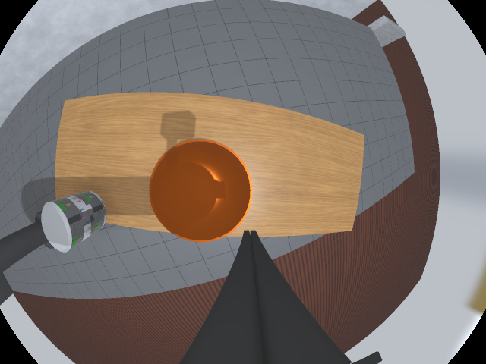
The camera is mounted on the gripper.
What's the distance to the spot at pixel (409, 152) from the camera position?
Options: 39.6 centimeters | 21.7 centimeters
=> 39.6 centimeters
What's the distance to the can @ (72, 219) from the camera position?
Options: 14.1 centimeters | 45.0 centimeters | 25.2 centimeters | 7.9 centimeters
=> 14.1 centimeters
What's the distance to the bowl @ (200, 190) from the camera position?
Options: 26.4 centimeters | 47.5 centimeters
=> 26.4 centimeters
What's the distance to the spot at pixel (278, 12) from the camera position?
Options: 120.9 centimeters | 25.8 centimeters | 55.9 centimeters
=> 25.8 centimeters
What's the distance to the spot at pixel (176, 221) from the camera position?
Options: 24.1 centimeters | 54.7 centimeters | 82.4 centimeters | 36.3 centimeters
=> 24.1 centimeters
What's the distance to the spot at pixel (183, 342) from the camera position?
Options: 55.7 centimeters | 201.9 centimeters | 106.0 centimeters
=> 106.0 centimeters
